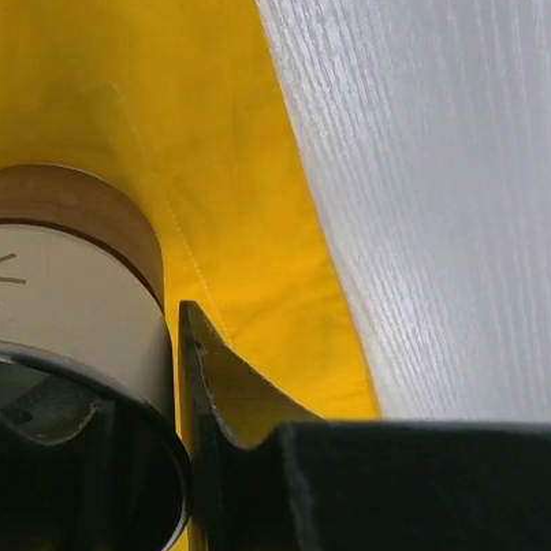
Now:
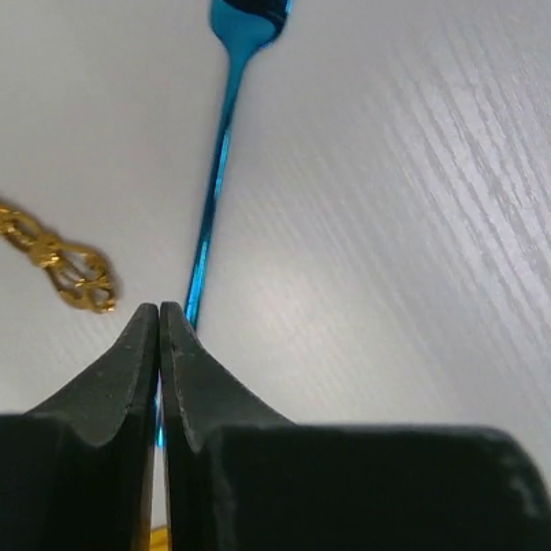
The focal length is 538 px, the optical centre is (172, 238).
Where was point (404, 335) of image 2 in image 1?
out of view
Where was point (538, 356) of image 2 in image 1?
out of view
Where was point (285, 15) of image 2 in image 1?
out of view
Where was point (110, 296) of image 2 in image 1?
out of view
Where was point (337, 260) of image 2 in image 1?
out of view
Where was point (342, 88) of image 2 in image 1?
out of view
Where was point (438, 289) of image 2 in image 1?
out of view
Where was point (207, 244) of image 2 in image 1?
out of view
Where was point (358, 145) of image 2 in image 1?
out of view
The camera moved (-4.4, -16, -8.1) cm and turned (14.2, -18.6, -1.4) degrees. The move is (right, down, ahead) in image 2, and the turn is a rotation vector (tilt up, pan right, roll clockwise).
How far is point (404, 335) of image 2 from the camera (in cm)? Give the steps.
Same point in image 1: out of view, so can't triangulate
Depth by eye ≈ 18.7 cm
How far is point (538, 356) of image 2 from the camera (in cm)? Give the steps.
Same point in image 1: out of view, so can't triangulate
Depth by eye ≈ 17.8 cm
